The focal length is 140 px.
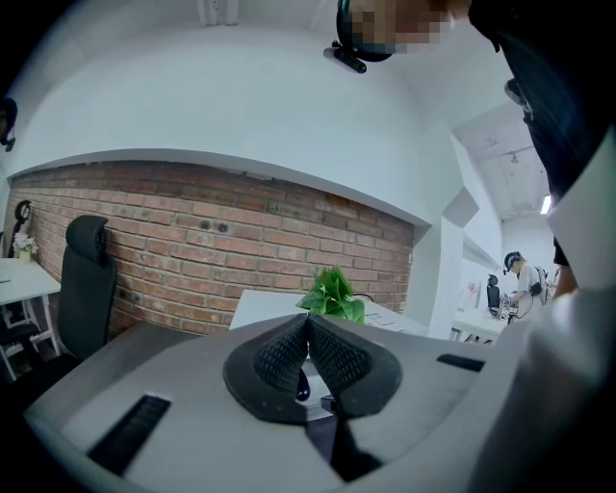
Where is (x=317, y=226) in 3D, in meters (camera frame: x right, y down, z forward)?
(0.040, -0.077, 0.615)

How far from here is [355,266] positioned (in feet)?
2.20

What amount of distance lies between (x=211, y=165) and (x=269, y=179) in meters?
0.23

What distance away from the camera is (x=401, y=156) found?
0.64 metres

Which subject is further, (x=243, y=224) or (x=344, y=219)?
(x=344, y=219)

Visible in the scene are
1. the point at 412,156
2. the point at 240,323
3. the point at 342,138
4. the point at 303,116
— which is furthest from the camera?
the point at 412,156

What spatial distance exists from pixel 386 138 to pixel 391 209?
1.301 ft

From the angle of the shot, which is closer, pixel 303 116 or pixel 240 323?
pixel 240 323

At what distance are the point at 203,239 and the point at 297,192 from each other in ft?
1.37

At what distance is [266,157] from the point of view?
16.60 inches

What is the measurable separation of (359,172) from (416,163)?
51.2 cm

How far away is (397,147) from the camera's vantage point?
0.64 meters

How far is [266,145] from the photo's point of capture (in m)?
0.42

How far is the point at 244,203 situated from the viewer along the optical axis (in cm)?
52.4

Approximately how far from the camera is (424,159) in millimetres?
743

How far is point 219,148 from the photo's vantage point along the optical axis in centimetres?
37.5

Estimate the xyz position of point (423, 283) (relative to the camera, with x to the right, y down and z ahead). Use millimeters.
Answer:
(683, 230, 713)
